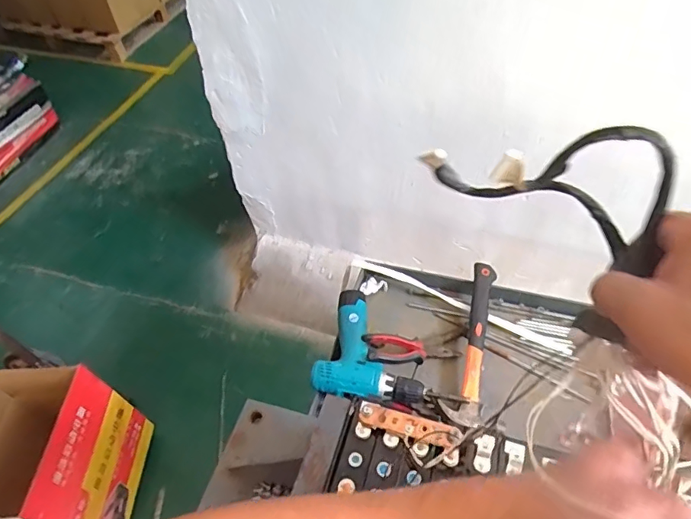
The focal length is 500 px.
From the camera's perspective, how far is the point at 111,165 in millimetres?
2437

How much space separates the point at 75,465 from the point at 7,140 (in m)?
1.716

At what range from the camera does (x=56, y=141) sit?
243.0 centimetres

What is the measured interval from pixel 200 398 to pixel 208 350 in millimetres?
168

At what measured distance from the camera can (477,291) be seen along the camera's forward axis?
0.948 meters

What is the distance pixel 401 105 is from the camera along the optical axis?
1.279m

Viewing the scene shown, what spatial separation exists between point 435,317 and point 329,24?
2.401 feet

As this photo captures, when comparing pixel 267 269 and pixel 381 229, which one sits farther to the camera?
pixel 267 269

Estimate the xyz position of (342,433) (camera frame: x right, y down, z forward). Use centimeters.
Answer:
(-0.3, 18.5, 52.8)

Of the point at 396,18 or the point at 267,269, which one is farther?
the point at 267,269

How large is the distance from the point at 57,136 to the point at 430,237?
6.566 feet

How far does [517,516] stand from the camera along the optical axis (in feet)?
1.010

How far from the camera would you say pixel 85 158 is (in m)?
2.394

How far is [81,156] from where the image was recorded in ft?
7.856

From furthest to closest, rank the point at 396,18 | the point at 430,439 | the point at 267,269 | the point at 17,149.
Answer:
1. the point at 17,149
2. the point at 267,269
3. the point at 396,18
4. the point at 430,439

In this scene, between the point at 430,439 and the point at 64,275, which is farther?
the point at 64,275

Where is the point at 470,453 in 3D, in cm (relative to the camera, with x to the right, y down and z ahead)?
(12.6, 19.6, 49.9)

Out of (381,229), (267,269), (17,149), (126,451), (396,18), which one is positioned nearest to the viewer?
(396,18)

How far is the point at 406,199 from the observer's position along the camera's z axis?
1476mm

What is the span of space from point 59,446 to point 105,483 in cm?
19.2

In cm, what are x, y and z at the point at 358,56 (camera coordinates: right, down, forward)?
(3.1, -49.7, 121.2)

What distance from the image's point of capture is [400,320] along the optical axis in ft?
3.182

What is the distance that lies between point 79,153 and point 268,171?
1356 mm
